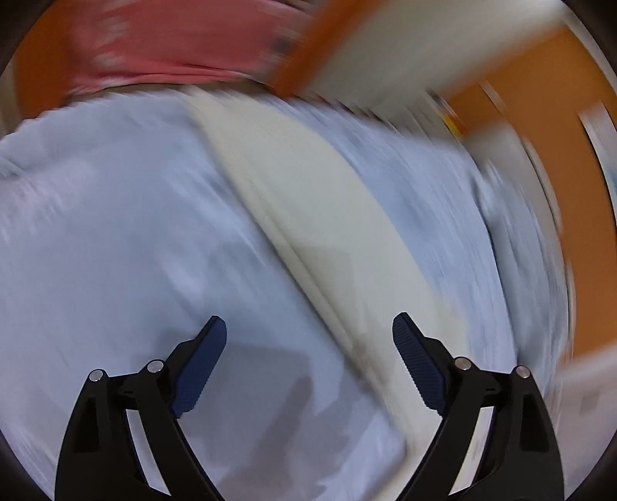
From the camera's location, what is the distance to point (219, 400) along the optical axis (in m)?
0.101

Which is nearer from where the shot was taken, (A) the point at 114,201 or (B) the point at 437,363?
(B) the point at 437,363

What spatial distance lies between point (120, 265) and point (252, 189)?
97 mm

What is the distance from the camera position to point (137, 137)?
118 millimetres

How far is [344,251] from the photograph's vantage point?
182 millimetres

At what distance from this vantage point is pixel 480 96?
3.873ft

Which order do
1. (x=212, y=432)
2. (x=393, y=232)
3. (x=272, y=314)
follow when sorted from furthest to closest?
(x=393, y=232) → (x=272, y=314) → (x=212, y=432)

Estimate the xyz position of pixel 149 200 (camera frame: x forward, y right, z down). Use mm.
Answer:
(113, -92, -29)

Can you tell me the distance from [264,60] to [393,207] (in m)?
0.886

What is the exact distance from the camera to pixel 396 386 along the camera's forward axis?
0.561 feet

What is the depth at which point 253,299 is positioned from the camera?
0.133 metres

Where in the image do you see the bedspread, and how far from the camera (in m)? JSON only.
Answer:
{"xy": [116, 251], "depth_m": 0.095}

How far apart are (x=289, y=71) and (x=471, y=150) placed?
1.227 m

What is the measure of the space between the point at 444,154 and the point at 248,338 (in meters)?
0.727

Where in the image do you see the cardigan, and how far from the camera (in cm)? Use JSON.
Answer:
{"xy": [317, 216], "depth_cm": 17.8}

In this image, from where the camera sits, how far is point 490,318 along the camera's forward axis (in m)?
0.425

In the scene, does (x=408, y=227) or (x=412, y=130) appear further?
(x=412, y=130)

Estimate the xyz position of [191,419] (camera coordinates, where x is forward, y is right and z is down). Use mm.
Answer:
(89, -60, 86)

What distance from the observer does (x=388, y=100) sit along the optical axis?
3.930ft
